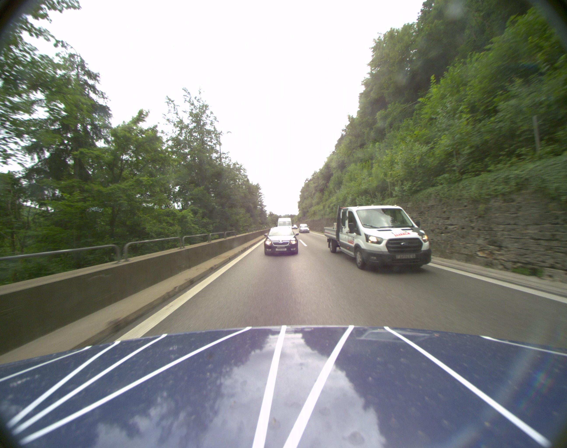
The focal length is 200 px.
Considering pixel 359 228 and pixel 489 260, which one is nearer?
pixel 489 260

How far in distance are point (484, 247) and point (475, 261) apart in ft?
1.59

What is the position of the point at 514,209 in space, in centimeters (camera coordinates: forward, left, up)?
(556, -642, 46)

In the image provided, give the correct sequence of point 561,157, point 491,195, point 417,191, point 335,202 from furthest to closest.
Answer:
1. point 335,202
2. point 417,191
3. point 491,195
4. point 561,157

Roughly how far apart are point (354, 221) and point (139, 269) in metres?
8.84

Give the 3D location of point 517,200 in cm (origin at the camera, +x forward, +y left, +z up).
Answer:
(552, -646, 71)

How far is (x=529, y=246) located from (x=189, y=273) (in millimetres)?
9572

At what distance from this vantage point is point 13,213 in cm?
1386

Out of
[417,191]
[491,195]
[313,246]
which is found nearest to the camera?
[491,195]

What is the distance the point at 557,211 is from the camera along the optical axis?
4666 millimetres

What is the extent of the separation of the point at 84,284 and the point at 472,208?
34.3 ft

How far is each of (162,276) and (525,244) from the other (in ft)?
31.0

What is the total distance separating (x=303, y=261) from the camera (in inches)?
352

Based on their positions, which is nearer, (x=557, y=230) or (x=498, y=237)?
(x=557, y=230)

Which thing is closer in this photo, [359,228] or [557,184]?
[557,184]

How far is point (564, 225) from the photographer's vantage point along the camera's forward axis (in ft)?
14.9

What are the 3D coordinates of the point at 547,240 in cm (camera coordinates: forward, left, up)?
(471, -621, -33)

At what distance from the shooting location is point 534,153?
575cm

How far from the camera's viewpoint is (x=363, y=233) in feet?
24.8

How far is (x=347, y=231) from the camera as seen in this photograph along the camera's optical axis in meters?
8.00

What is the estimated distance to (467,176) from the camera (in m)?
8.40

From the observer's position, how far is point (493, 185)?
6.25 meters

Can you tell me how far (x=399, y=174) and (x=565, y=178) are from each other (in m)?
7.48
